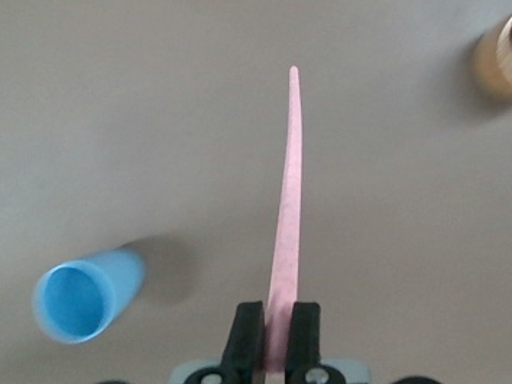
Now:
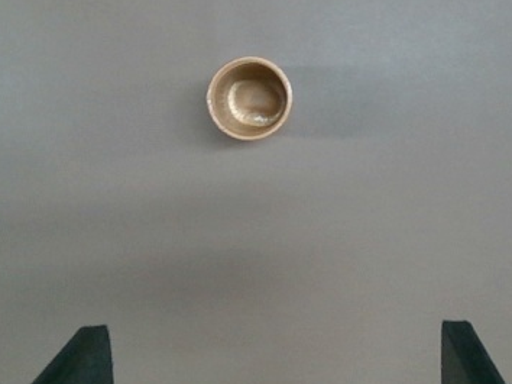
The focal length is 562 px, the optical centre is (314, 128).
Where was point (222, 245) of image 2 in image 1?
out of view
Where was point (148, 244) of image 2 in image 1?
[433, 242]
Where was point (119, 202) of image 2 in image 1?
[391, 204]
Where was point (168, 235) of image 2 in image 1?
[453, 228]
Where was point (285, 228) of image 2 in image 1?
out of view
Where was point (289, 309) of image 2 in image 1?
out of view
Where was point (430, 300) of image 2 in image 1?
out of view
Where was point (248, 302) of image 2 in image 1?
out of view
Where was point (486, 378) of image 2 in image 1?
on the gripper
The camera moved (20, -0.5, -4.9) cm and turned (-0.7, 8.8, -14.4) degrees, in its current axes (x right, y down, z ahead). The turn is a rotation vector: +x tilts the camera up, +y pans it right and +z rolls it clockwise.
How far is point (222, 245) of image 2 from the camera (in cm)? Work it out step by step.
Match in image 1: out of view, so can't triangulate
Depth by eye ≈ 66.7 cm
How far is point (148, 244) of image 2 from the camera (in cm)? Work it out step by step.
Match in image 1: (433, 242)
Lens distortion: small
Corrected for the turn = (433, 242) rotated by (0.7, -8.8, 14.4) degrees = (315, 248)
Disparity in x = 315 − 148 = 167 px
Pixels from centre = 315 − 314 = 1 px
Depth = (focal length × move right − pixels from centre × move ahead) ÷ disparity = (562 × 20 − 1 × (-4.9)) ÷ 167 = (11240 − (-4.9)) ÷ 167 = 11244.9 ÷ 167 = 67.3 cm
